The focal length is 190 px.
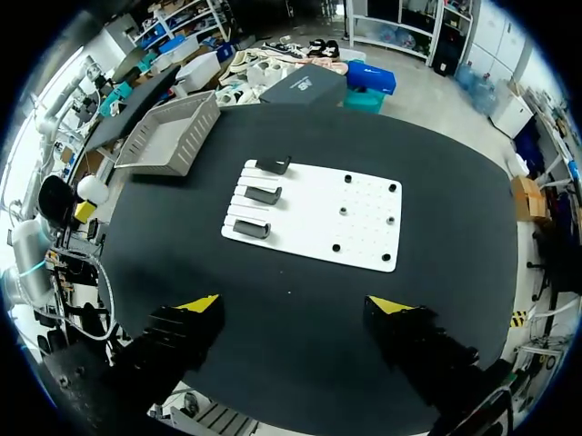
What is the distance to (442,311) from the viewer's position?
0.772 feet

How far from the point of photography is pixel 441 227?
0.896 ft

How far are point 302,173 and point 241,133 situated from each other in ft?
0.656

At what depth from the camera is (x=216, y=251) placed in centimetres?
32.9

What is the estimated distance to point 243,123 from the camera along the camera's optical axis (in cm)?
41.1

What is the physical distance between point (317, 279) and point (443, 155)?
1.243 feet

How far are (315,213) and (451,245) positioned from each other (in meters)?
0.261

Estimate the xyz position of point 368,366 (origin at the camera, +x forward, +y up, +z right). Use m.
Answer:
(0.235, -0.225, 0.120)

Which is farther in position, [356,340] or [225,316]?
[225,316]

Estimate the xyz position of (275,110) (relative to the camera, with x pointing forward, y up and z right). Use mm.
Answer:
(408, 291, -49)

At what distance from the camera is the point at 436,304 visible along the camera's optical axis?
0.241 m

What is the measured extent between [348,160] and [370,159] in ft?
0.143

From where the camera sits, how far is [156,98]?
794mm

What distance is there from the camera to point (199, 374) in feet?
0.876

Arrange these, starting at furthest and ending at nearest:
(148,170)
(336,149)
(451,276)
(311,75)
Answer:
(311,75)
(148,170)
(336,149)
(451,276)

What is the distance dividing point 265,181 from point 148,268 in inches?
13.48

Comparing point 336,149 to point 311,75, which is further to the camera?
point 311,75

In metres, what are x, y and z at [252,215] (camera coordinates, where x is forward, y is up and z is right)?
(0.327, 0.022, -0.074)

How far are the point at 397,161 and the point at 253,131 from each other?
1.055 feet

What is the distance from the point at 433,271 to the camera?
258mm

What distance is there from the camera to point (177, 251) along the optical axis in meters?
0.345

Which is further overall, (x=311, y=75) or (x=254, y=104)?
(x=311, y=75)

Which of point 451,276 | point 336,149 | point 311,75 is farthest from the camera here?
point 311,75
